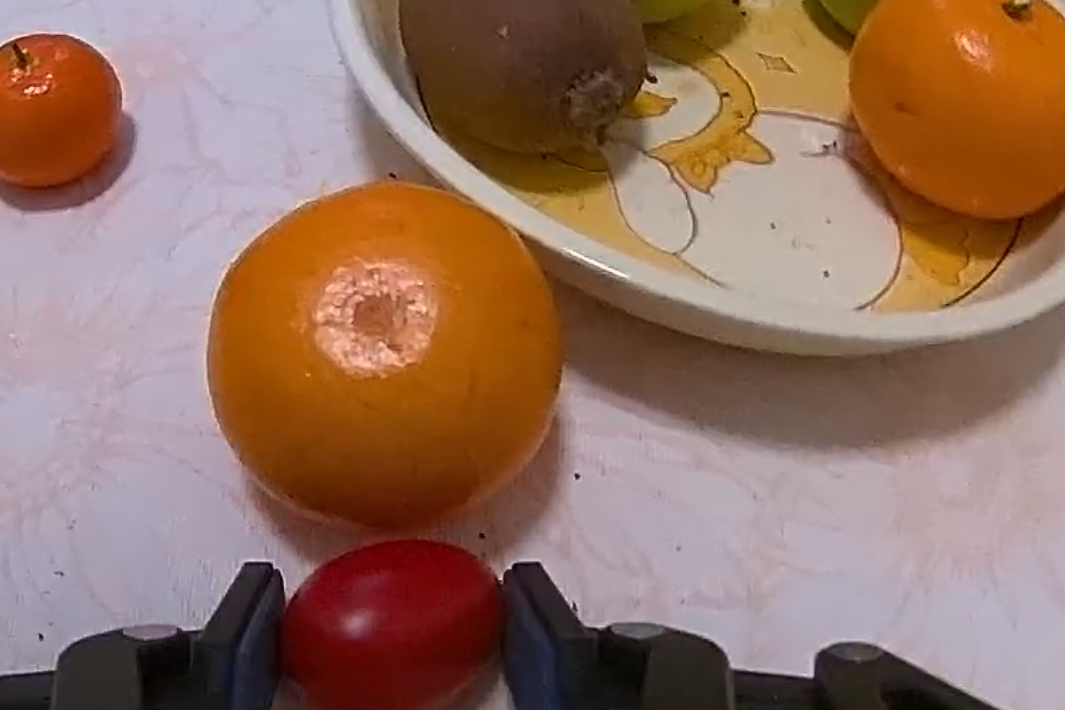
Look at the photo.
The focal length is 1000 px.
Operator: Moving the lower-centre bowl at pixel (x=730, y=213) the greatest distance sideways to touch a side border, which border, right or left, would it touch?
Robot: Left.
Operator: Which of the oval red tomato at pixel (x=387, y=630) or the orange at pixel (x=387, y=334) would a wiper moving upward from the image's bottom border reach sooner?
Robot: The oval red tomato.
